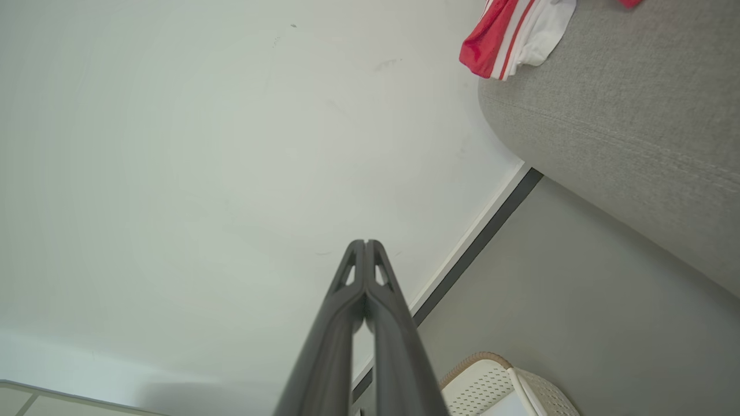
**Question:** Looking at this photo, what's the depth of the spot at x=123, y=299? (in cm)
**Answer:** Its depth is about 70.3 cm.

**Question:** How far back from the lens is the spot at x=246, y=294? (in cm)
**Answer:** It's about 73.6 cm away.

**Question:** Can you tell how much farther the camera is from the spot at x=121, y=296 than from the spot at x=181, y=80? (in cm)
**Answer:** 22.6 cm more distance.

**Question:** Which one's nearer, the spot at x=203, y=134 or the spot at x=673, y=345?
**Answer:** The spot at x=673, y=345 is closer.

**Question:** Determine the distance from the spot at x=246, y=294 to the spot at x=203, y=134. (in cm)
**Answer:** The distance is about 40.7 cm.

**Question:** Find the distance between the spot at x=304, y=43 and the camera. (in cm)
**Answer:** It's 46.3 cm away.

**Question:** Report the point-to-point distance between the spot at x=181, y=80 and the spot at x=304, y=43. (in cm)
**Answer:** My estimate is 21.9 cm.

